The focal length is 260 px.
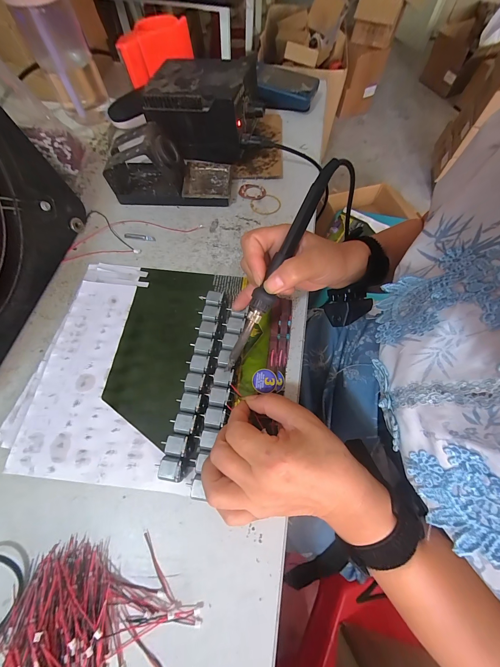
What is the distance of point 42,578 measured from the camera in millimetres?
210

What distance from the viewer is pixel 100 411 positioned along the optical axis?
264mm

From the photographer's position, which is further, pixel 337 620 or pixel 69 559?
pixel 337 620

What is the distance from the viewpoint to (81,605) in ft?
0.657

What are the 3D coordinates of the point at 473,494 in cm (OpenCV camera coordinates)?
(13.8, 9.9, 16.3)

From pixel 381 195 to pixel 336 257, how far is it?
4.794ft

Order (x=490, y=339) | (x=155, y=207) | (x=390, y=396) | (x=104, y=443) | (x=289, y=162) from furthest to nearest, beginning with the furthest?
1. (x=289, y=162)
2. (x=155, y=207)
3. (x=104, y=443)
4. (x=390, y=396)
5. (x=490, y=339)

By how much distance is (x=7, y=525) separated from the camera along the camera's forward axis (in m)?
0.228

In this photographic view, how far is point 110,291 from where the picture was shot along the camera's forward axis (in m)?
0.319

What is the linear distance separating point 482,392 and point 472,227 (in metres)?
0.125

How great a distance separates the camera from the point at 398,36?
1782 millimetres

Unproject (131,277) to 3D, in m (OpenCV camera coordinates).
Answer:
(-0.149, -0.070, 0.331)

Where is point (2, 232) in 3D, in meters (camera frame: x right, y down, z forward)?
(-0.257, -0.104, 0.272)

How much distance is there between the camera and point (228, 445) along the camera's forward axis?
0.206 meters

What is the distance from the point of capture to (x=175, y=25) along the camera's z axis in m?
0.464

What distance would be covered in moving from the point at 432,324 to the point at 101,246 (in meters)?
0.389

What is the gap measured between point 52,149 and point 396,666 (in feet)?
2.756

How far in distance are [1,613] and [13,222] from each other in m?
0.351

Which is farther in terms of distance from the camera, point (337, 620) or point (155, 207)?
point (337, 620)

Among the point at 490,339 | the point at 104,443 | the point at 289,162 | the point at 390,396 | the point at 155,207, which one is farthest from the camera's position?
the point at 289,162

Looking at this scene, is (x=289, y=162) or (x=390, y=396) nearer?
(x=390, y=396)

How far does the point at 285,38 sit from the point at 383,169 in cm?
81.3

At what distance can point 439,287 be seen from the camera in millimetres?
211
